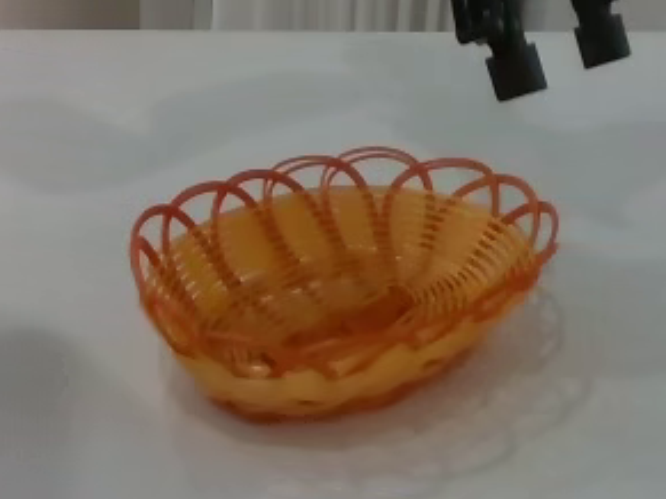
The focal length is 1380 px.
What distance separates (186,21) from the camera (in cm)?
234.6

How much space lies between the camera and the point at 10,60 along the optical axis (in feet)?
2.63

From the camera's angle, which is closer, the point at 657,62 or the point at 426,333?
the point at 426,333

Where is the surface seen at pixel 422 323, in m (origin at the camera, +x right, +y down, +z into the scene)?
(0.030, 0.025, 0.472)

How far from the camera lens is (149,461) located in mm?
445

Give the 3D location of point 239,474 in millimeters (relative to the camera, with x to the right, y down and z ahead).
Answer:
(-30, 73, 441)

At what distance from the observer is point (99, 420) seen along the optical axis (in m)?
0.47

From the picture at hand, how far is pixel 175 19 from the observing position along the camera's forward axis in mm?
2351

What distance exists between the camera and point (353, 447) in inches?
18.05

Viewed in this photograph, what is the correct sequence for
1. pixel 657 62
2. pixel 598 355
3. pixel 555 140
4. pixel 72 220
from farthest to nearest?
pixel 657 62 > pixel 555 140 > pixel 72 220 > pixel 598 355

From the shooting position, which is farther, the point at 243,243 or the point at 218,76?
the point at 218,76

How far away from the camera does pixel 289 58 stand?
2.715 feet

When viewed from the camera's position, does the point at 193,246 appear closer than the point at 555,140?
Yes

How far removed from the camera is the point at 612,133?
738mm

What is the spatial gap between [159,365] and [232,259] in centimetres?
6.2

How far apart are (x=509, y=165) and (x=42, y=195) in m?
0.23

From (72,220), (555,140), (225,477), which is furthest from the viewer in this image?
(555,140)

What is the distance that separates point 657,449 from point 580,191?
21.8 cm

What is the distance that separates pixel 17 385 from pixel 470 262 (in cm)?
17.9

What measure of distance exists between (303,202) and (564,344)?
0.12 meters

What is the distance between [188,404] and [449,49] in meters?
0.43

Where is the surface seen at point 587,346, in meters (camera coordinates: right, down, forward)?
(0.096, 0.037, 0.528)

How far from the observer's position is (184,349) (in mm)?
459
